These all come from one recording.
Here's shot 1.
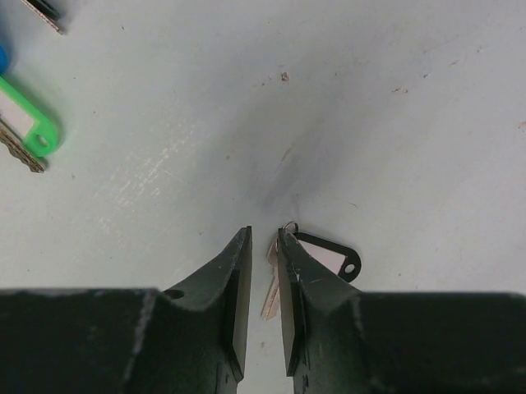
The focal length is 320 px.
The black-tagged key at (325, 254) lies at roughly 17.4 centimeters from the camera.
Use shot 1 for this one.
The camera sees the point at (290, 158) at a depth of 16.1 centimeters.
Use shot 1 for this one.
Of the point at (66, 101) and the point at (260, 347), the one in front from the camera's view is the point at (66, 101).
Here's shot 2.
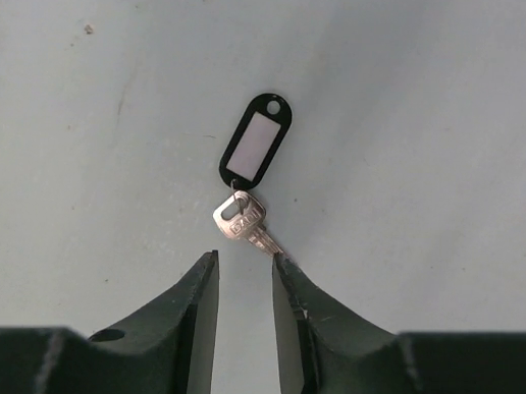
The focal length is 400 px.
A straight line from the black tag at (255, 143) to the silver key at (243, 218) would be 3.9 centimeters long.
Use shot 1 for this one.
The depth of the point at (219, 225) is 16.3 centimeters.
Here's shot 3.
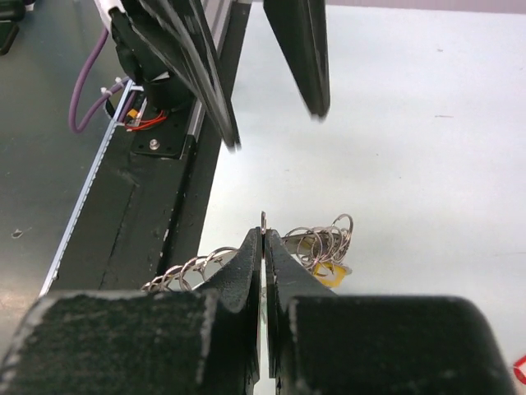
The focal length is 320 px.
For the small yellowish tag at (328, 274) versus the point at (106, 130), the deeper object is the point at (106, 130).
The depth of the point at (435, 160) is 43.0 centimeters.
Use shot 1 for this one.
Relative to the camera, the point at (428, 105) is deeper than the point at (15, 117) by 3.0 centimeters.
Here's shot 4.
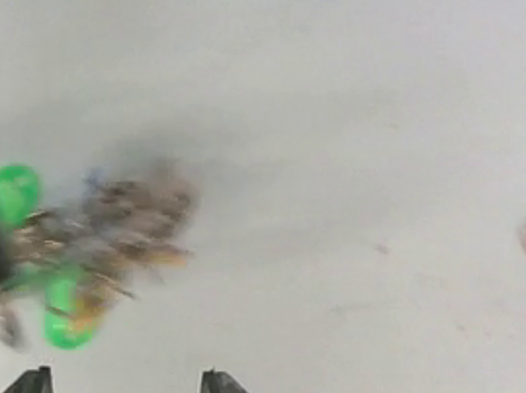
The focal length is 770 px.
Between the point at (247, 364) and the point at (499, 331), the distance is 13.2 centimeters.
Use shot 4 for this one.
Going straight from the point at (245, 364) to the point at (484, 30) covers 19.6 centimeters.
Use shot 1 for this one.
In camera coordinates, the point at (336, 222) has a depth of 17.1 centimeters.
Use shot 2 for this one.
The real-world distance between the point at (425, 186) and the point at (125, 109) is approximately 15.3 centimeters.
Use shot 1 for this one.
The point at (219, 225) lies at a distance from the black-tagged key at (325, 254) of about 5.9 centimeters.
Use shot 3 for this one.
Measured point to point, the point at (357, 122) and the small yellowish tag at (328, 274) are 22.8 centimeters apart.
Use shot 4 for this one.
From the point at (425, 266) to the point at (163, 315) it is 13.2 centimeters.
